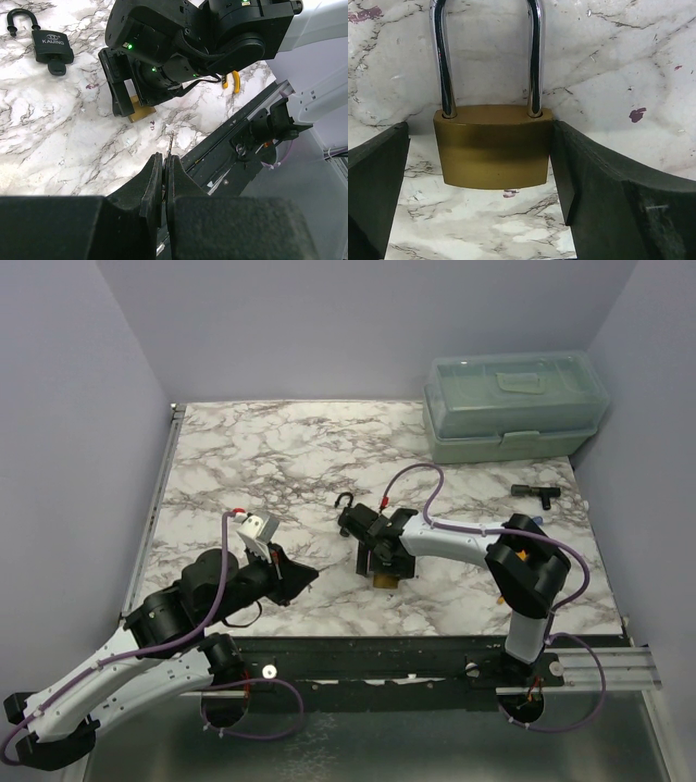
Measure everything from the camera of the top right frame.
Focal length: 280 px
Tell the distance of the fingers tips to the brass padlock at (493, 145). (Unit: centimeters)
~1.4 cm.
